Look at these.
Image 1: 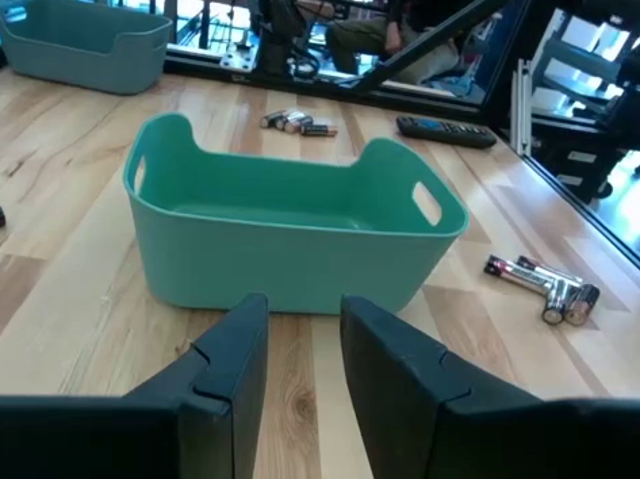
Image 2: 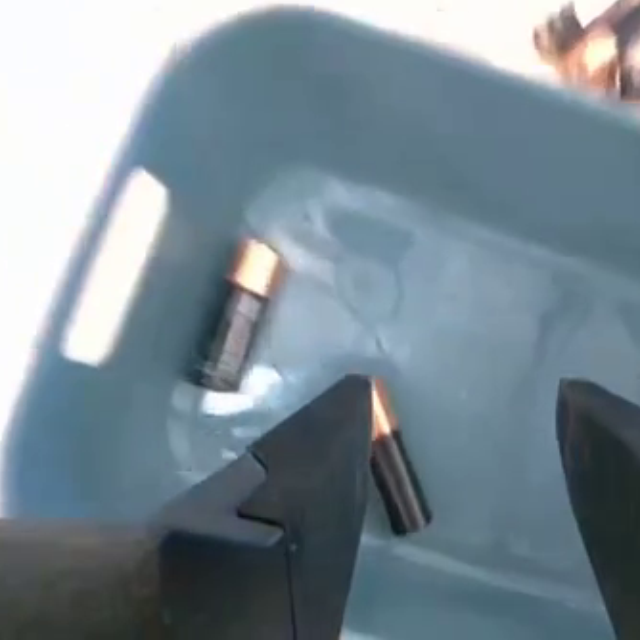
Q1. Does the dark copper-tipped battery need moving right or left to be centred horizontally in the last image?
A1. right

